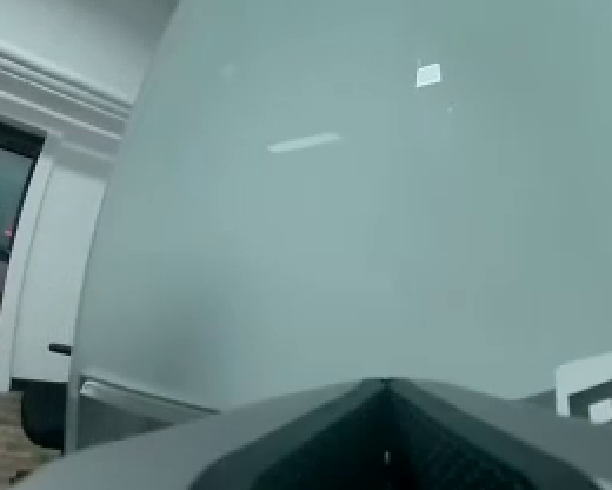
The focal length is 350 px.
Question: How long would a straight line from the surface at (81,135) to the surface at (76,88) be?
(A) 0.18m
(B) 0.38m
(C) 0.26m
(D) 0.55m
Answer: B

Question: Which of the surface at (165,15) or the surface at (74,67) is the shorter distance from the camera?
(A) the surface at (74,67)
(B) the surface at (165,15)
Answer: A

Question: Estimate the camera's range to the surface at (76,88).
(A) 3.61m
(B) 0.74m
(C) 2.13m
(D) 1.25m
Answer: C

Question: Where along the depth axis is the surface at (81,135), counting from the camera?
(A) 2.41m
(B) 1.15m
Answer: A

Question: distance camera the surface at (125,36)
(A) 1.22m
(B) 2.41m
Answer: B

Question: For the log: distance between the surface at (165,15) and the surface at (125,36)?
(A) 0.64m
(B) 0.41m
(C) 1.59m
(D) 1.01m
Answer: B

